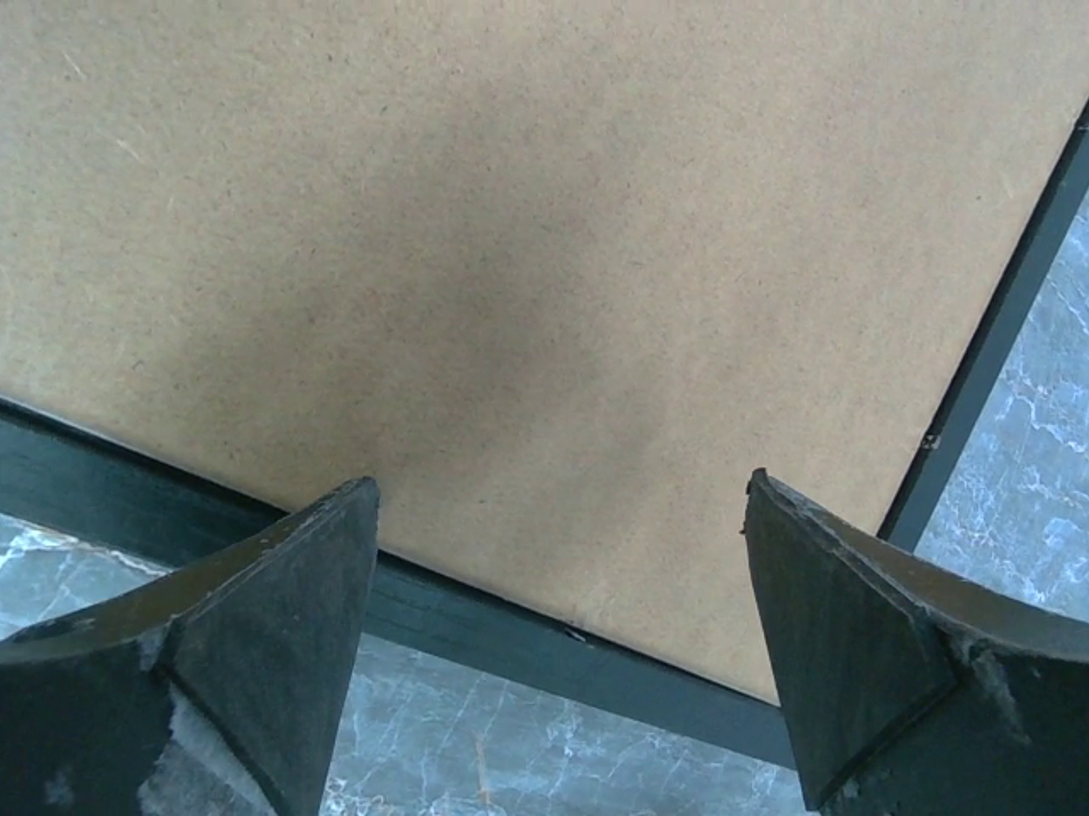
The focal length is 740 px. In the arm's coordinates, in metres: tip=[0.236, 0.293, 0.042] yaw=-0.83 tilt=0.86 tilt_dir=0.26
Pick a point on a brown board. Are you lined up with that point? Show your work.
Brown board: pixel (543, 259)
Where the gripper would land if lowered straight down: (503, 464)
Gap right in the image ≈ 0.010 m
Gap up in the image ≈ 0.048 m
Image right, in the arm's axes = (cos(yaw), sin(yaw)) = (cos(-0.83), sin(-0.83)) = (0.675, -0.738)
Image up, in the arm's axes = (-sin(yaw), cos(yaw)) = (0.738, 0.675)
Move = gap right * image right + gap up * image up = 0.010 * (0.675, -0.738) + 0.048 * (0.738, 0.675) = (0.042, 0.025) m
Goal = tip + move = (0.236, 0.293) + (0.042, 0.025) = (0.278, 0.318) m
Distance to move = sqrt(0.042^2 + 0.025^2) = 0.049 m
Lined up (within 0.02 m)? 0.049 >= 0.02, so no
